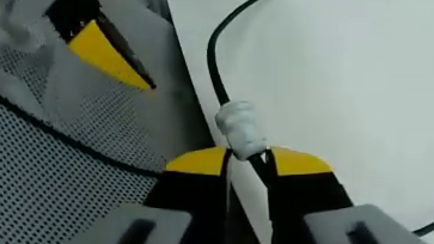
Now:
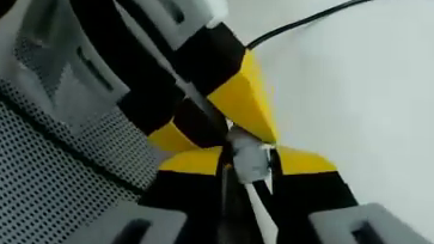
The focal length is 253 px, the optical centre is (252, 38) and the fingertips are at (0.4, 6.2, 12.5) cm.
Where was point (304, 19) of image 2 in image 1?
out of view
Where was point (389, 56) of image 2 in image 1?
[359, 14]
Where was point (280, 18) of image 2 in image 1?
out of view
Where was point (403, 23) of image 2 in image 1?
out of view
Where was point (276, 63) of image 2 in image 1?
[247, 36]
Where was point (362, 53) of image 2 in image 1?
[332, 13]
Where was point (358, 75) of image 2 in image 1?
[328, 36]
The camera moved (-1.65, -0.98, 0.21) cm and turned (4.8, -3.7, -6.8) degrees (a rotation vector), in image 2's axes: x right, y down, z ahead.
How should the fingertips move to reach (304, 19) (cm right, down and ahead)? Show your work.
In image 1: out of view, so can't triangulate
Depth ≈ 32.6 cm
Right of the camera = (x − centre x) × depth ÷ focal length = (304 − 252) × 32.6 ÷ 253 = 6.7 cm
Down from the camera = (y − centre y) × depth ÷ focal length = (19 − 38) × 32.6 ÷ 253 = -2.4 cm
Offset = (right, down, depth) − fingertips = (6.7, -2.4, 32.6) − (0.4, 6.2, 12.5) = (6.3, -8.6, 20.1) cm
Between the fingers? no
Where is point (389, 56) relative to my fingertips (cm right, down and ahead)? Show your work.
In image 1: (359, 14)
Lens distortion: too large to triangulate
Depth ≈ 25.1 cm
Right of the camera ≈ 15.1 cm
Down from the camera ≈ 2.0 cm
Offset = (right, down, depth) − fingertips = (15.1, 2.0, 25.1) − (0.4, 6.2, 12.5) = (14.7, -4.2, 12.6) cm
Between the fingers? no
